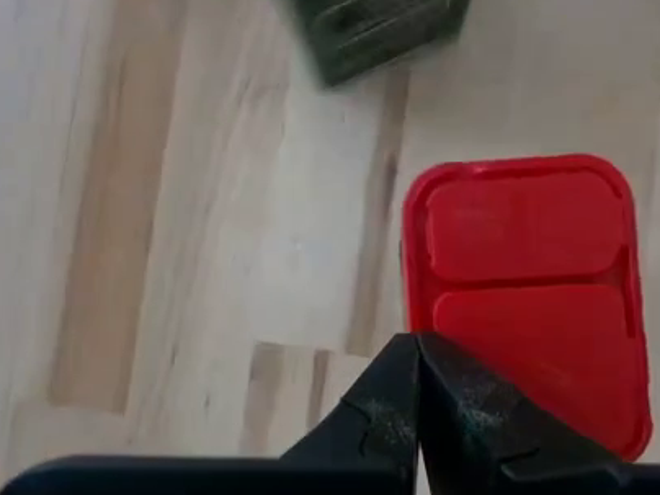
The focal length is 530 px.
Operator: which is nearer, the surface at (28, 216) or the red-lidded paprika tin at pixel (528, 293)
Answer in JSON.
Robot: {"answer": "red-lidded paprika tin at pixel (528, 293)"}
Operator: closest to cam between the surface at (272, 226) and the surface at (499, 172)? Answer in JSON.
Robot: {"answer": "surface at (499, 172)"}
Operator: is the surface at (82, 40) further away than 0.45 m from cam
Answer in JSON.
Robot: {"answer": false}
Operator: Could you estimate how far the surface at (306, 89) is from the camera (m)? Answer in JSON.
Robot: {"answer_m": 0.198}
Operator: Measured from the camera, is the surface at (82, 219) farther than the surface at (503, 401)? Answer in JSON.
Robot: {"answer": true}
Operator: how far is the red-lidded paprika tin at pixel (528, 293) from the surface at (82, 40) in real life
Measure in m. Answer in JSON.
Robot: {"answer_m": 0.194}
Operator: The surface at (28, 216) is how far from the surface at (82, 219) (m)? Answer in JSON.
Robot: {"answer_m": 0.022}
